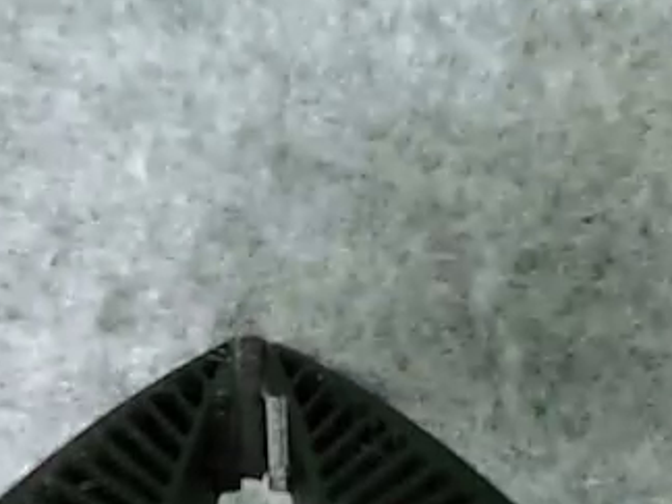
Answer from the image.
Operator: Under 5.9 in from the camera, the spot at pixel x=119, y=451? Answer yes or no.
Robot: yes
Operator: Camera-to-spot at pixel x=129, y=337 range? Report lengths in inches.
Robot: about 4.6 in
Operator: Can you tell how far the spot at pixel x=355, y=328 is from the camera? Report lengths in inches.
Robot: about 4.6 in
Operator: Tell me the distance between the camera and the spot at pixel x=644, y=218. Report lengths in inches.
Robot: about 4.5 in
